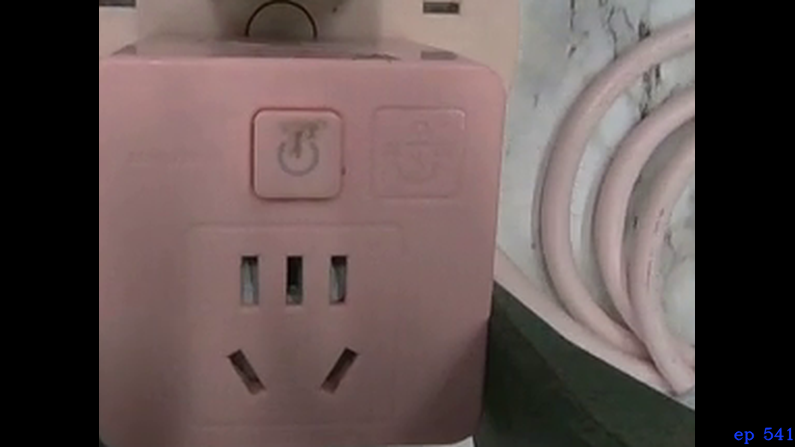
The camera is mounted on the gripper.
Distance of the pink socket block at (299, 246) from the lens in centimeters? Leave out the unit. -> 11.2
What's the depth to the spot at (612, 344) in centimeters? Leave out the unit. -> 23.1
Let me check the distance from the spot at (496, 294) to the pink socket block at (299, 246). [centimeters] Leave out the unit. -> 3.9
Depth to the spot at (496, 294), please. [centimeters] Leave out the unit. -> 13.6
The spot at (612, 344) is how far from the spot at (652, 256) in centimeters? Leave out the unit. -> 2.7
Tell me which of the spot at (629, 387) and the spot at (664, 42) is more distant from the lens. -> spot at (664, 42)
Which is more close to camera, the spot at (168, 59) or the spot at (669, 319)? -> spot at (168, 59)
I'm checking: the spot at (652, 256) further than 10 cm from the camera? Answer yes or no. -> Yes
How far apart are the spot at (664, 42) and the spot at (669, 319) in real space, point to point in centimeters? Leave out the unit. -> 7.6
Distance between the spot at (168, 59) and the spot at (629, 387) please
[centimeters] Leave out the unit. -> 7.0
